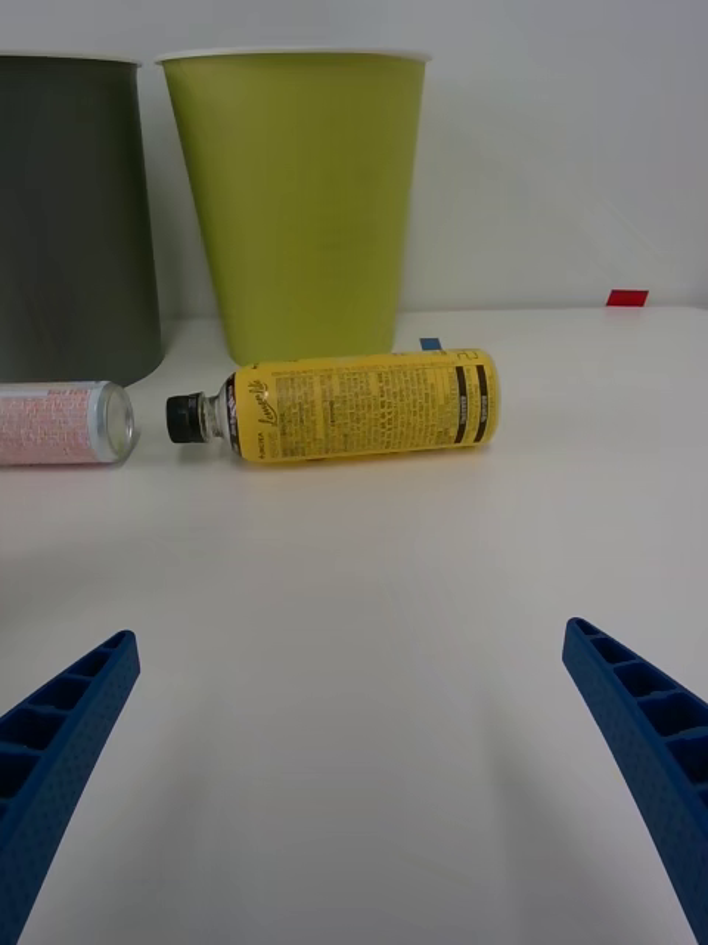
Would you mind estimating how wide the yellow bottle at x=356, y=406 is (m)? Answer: Around 0.063 metres across.
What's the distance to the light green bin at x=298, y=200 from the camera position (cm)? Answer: 40.9 centimetres.
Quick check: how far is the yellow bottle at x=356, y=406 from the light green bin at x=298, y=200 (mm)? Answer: roughly 171 millimetres
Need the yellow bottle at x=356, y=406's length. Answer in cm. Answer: Looks like 20.3 centimetres.
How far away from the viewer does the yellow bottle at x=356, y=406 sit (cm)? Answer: The camera is 34.6 centimetres from the yellow bottle at x=356, y=406.
